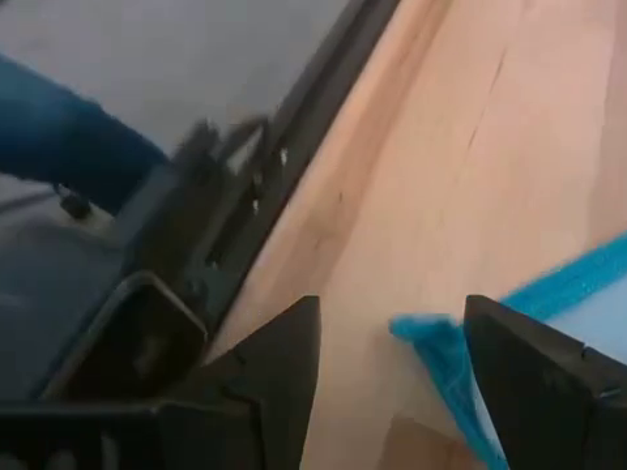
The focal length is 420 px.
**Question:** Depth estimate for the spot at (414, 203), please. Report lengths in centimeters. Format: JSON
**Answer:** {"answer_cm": 14.6}

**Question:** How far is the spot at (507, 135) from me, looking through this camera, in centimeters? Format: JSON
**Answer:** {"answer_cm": 16.0}

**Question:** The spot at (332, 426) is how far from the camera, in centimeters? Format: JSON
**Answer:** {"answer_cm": 11.3}

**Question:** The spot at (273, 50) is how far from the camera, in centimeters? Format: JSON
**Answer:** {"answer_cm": 18.3}

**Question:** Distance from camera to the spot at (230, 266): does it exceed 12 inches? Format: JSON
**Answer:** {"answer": false}

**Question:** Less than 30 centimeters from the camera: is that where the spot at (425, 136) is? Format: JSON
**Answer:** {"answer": true}

